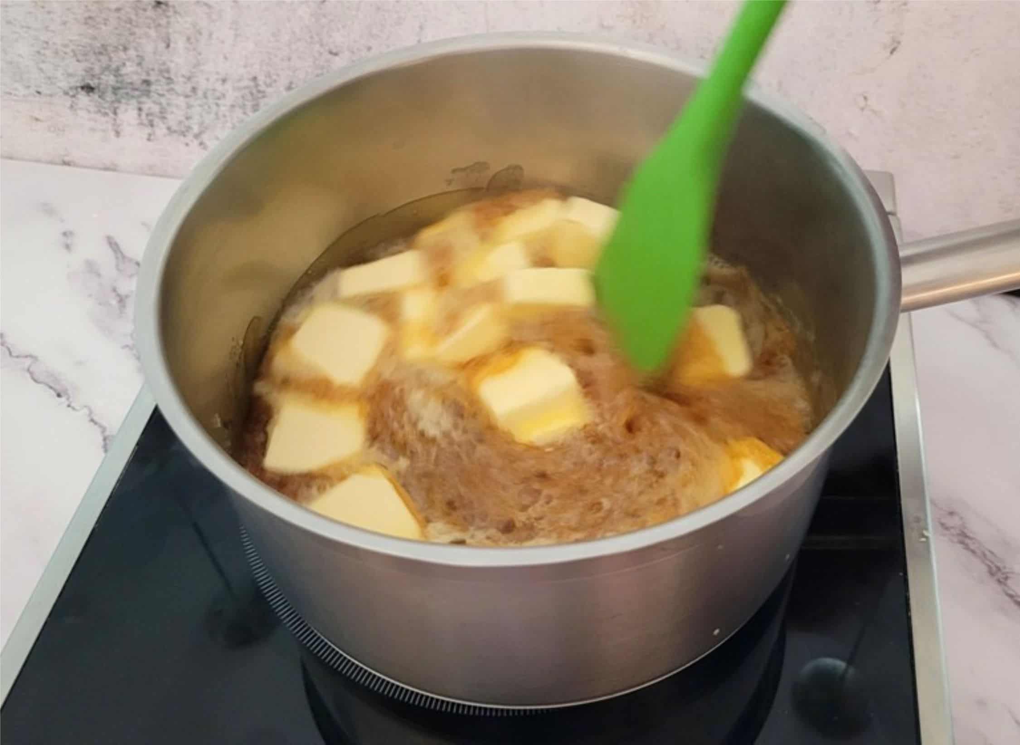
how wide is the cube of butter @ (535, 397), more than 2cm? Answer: Yes
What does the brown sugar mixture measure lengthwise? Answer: 18.0cm
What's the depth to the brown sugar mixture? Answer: 47.5cm
